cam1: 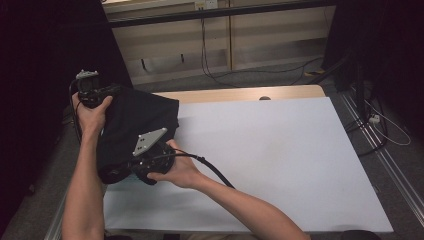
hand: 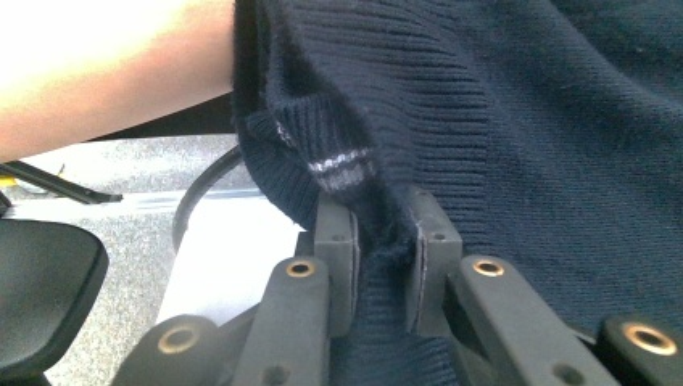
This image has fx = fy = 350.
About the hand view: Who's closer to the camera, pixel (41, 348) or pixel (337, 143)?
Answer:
pixel (337, 143)
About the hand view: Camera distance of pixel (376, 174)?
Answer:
9.2 cm
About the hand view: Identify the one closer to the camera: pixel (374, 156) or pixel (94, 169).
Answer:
pixel (374, 156)
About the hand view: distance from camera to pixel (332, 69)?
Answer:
9.3 cm
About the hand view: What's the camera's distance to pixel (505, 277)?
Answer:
6.8 cm
